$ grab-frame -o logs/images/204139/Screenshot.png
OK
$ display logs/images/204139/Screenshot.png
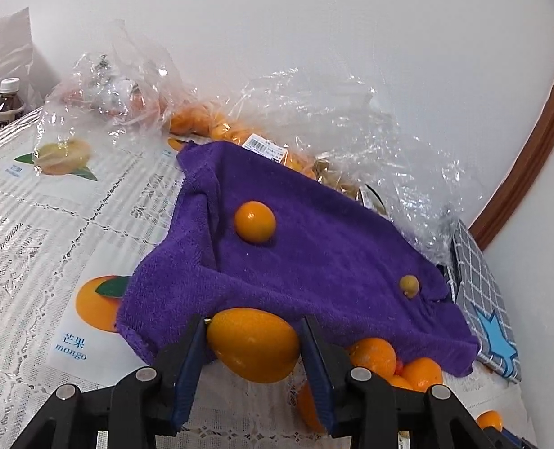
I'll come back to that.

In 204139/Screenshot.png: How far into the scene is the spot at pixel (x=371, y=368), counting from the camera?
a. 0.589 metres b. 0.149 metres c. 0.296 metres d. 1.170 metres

b

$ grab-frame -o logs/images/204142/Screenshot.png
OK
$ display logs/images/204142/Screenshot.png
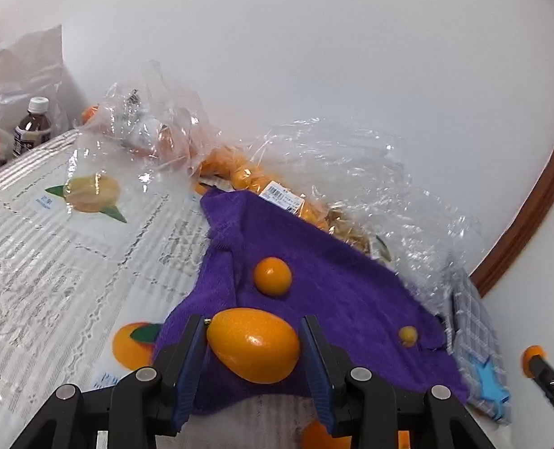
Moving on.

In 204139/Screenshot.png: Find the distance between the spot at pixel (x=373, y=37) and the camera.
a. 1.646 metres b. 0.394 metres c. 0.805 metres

b

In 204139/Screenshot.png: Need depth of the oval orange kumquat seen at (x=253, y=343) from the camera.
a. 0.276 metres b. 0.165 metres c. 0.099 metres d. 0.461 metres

c

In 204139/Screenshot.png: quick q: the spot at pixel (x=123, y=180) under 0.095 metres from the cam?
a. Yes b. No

b

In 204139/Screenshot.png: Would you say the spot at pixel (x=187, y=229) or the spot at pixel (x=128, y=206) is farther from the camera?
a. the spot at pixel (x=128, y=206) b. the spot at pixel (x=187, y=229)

a

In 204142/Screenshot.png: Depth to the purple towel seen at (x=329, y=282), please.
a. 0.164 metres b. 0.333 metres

b

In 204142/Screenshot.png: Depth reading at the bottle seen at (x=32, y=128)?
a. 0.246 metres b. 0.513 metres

a

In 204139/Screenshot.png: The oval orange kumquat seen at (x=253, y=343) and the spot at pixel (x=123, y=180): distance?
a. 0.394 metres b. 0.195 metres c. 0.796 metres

b

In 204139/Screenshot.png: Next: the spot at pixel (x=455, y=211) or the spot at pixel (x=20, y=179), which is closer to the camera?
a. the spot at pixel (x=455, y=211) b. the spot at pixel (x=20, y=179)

b

